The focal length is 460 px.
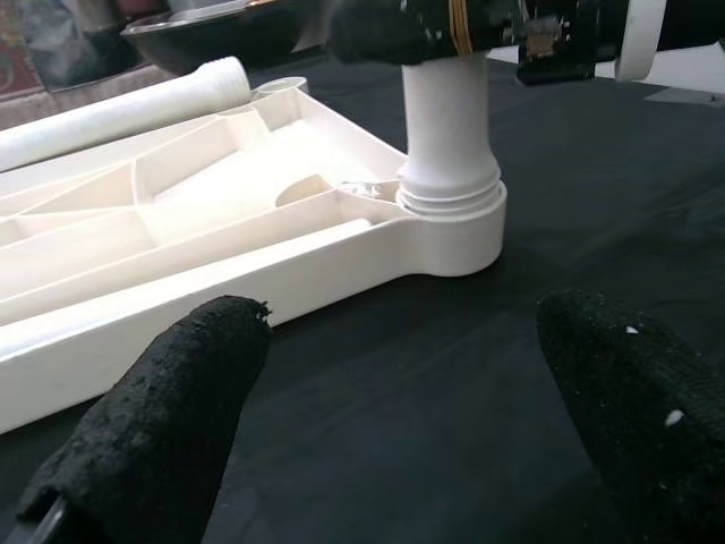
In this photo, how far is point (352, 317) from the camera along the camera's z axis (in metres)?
0.224

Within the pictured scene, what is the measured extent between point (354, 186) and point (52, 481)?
7.98 inches

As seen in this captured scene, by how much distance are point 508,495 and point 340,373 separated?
81 mm

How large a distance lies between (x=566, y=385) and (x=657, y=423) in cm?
2.7

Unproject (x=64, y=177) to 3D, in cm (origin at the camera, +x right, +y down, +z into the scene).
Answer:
(-24.5, -7.8, 37.6)

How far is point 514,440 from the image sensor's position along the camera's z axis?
0.162m

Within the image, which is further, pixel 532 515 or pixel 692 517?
pixel 532 515

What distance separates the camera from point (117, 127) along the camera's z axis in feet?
1.289

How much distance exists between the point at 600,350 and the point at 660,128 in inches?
13.80

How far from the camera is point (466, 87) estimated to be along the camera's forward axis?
0.607ft

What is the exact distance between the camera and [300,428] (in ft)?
0.594

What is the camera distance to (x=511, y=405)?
0.571ft

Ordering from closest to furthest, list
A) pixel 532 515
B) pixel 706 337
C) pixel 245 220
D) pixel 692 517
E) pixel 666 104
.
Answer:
1. pixel 692 517
2. pixel 532 515
3. pixel 706 337
4. pixel 245 220
5. pixel 666 104

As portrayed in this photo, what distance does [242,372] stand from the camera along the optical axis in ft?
0.278

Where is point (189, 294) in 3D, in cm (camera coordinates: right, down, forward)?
(-7.3, 0.9, 19.2)

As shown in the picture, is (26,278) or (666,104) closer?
(26,278)

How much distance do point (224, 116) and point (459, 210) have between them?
10.90 inches

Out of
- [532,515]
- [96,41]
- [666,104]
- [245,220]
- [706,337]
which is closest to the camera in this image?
[532,515]

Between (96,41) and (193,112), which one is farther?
(96,41)

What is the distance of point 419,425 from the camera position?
0.173 meters

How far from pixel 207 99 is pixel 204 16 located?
0.371 metres

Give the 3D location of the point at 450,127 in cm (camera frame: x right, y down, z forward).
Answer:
(3.6, -6.2, 19.8)

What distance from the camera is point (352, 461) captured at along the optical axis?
0.165m
